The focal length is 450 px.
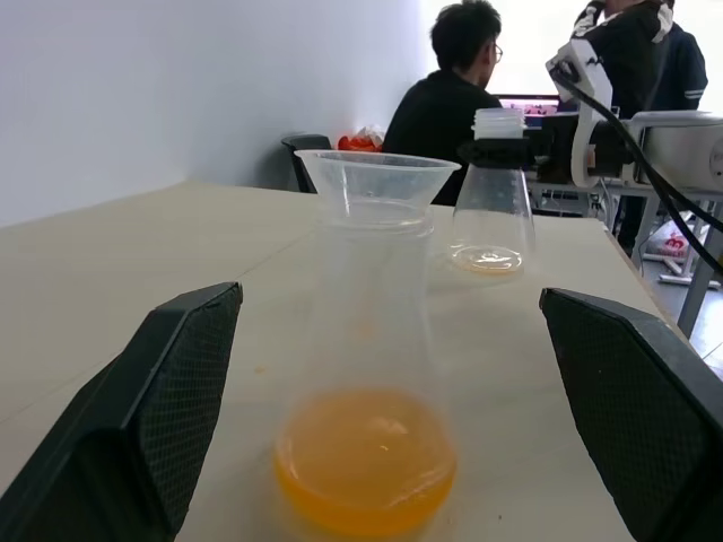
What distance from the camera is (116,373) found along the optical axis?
6.2cm

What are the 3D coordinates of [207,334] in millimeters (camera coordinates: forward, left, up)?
(79, 27, -11)

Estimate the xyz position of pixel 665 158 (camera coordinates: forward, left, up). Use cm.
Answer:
(30.4, -21.1, 7.9)

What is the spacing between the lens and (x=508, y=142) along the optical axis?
0.36 metres

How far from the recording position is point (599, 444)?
75mm

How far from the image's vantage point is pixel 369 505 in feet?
0.62

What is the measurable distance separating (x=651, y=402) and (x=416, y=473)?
159 mm

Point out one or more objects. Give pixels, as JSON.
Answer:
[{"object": "funnel", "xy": [375, 174]}]

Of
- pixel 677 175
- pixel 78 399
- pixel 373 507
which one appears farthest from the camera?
pixel 677 175

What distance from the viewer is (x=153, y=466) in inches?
2.37

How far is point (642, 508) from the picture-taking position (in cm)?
6.6

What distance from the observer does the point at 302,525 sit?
0.18 meters

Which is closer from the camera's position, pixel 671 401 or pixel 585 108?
pixel 671 401

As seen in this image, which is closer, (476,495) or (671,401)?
(671,401)

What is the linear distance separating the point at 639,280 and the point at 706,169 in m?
0.21

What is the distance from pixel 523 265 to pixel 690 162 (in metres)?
0.21

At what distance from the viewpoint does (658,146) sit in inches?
12.04
